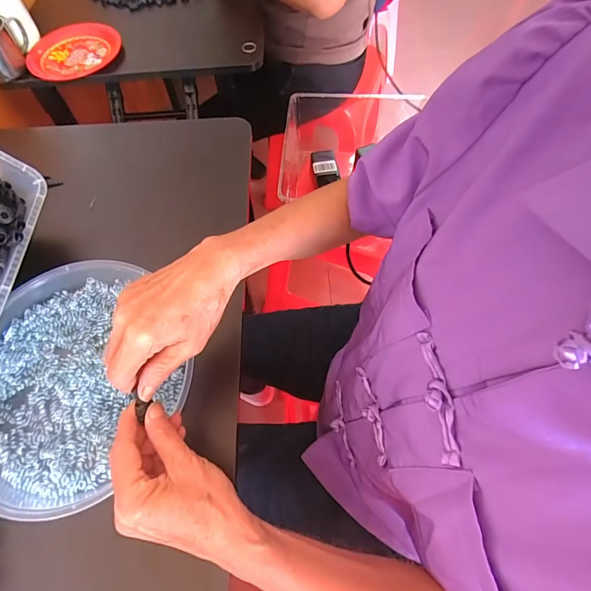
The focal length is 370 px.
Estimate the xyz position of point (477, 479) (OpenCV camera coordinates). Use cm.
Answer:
(10.0, 10.1, 22.7)

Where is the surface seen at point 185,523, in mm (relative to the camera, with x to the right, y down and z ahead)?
(-72, 146, 248)

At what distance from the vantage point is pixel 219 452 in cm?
41.6

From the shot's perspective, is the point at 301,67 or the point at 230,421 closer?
the point at 230,421

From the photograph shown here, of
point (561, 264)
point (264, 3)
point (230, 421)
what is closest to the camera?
point (561, 264)

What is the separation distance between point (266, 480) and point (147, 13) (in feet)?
2.911

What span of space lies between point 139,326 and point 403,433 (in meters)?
0.208

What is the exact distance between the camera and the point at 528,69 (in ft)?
0.661

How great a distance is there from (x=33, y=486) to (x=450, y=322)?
37.6 centimetres

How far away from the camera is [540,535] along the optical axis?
0.198 meters

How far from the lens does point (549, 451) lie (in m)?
0.188

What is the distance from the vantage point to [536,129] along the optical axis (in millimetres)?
201

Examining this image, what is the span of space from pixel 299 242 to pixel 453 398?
7.00 inches

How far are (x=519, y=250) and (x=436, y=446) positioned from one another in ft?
0.432

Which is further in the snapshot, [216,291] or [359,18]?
[359,18]

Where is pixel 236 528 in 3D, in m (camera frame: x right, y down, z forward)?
(-0.040, 0.151, 0.254)

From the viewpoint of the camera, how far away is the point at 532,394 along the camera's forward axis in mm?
185

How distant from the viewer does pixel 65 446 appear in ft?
1.126

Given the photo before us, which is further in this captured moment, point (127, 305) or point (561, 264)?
point (127, 305)

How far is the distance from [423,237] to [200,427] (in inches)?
12.02

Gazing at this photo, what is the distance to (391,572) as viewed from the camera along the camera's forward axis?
1.009ft

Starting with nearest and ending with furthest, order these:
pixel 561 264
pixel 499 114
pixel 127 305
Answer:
pixel 561 264 → pixel 499 114 → pixel 127 305

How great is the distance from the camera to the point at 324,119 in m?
1.000
